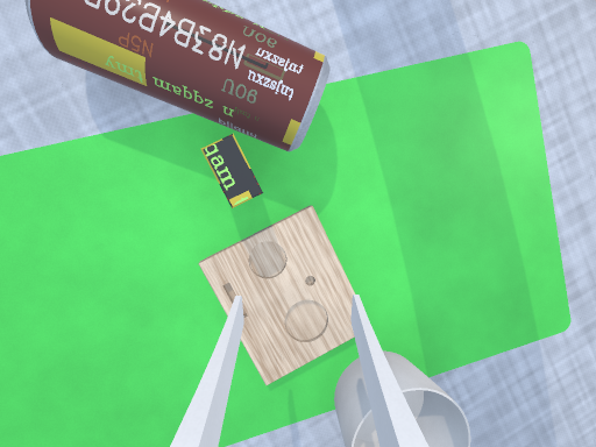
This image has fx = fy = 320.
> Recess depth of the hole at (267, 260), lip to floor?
4 millimetres.
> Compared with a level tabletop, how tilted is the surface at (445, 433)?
86 degrees.
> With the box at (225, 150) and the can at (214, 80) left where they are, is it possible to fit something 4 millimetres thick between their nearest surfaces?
Yep.
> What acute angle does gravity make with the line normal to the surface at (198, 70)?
27 degrees.
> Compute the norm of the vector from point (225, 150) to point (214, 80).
32 millimetres.
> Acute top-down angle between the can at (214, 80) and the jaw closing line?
21 degrees.
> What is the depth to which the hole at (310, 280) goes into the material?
5 millimetres.
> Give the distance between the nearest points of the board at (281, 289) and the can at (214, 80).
37 millimetres.
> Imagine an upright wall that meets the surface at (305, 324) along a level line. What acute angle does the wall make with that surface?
90 degrees.
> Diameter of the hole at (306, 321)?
28 millimetres.
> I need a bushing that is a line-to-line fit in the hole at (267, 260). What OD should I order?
24 millimetres.
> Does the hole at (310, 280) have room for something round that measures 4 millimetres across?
Yep.
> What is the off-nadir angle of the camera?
9 degrees.
